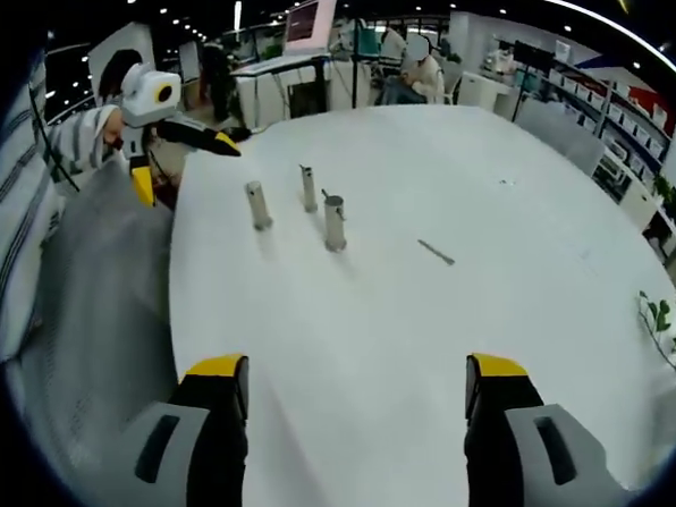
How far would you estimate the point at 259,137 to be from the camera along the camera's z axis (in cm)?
51.6

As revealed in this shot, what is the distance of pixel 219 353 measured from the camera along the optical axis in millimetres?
199

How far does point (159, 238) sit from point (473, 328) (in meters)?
0.44

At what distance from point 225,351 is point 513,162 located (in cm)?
67.1

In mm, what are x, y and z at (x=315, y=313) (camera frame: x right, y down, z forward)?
(-22, 58, 228)

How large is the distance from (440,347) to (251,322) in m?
0.18

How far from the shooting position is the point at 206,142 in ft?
0.89

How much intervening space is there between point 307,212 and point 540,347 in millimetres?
340

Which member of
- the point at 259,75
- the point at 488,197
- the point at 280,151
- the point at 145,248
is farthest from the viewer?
the point at 259,75

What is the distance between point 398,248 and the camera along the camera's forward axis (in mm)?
277

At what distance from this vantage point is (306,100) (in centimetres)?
215.8

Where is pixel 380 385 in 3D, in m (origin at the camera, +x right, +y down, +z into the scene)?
(0.035, 0.112, 0.181)

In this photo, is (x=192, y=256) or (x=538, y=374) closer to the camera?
(x=538, y=374)

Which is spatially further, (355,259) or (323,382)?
(355,259)

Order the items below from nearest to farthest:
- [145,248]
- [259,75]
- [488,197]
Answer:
[145,248] < [488,197] < [259,75]

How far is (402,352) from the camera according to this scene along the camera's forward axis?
7.82 inches

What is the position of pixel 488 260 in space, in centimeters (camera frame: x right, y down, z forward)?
(18.8, 0.9, 26.0)

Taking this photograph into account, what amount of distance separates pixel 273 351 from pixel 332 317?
2.57 inches

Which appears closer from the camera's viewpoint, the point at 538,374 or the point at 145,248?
the point at 538,374

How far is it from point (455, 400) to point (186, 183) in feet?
1.81

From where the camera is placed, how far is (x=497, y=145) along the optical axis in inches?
19.85

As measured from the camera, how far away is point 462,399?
16.3 centimetres

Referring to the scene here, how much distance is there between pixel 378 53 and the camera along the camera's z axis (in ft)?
4.43
